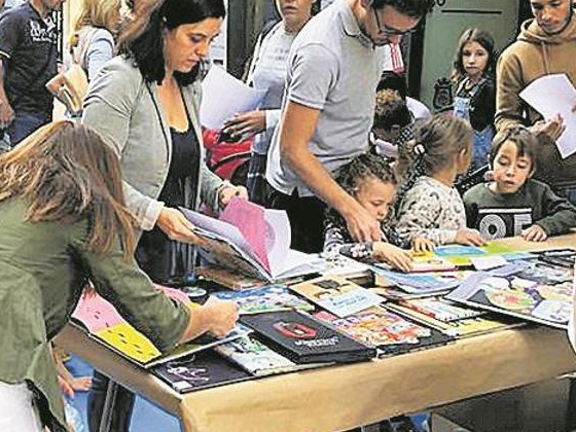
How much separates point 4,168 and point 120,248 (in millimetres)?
227

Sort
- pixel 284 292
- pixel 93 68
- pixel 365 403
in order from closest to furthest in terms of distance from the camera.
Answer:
pixel 365 403 < pixel 284 292 < pixel 93 68

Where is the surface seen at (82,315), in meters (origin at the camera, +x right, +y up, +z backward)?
(-0.39, -0.19, -1.94)

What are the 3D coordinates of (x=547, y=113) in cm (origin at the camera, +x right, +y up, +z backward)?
(80, 31, -311)

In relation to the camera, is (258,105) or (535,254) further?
(258,105)

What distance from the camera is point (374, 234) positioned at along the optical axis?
244 centimetres

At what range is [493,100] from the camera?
4.30 meters

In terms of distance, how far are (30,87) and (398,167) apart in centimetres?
322

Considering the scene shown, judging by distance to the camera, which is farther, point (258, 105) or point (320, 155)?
point (258, 105)

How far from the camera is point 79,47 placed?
14.1 feet

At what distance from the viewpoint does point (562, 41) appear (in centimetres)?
324

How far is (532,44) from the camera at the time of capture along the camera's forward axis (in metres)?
3.27

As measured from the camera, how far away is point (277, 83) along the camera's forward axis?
3403 millimetres

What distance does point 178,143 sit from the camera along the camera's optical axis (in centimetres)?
230

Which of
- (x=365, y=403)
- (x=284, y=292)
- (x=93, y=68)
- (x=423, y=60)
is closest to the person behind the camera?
(x=365, y=403)

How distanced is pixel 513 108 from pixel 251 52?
222 cm

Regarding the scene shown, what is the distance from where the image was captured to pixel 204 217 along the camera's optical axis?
2114mm

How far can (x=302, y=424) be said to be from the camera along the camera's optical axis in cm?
171

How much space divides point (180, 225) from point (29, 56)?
374 centimetres

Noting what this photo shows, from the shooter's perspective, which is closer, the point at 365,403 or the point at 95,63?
the point at 365,403

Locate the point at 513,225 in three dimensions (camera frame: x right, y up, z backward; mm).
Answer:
(645, -28, -2898)

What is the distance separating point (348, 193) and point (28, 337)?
110cm

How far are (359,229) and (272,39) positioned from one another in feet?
4.41
